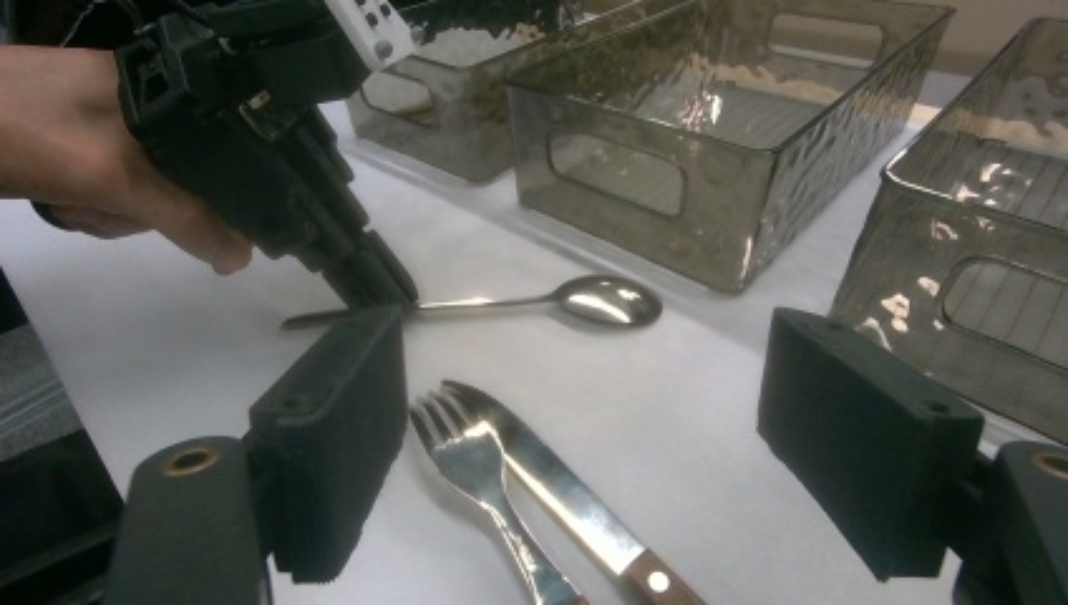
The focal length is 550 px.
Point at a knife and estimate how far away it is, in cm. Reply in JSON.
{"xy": [555, 485], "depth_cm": 19.3}
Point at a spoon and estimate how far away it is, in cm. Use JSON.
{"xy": [603, 298], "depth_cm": 27.1}
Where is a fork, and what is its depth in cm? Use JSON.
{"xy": [457, 437], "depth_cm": 19.5}
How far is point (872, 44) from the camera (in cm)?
39.9
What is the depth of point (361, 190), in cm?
37.0
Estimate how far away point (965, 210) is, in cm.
17.5
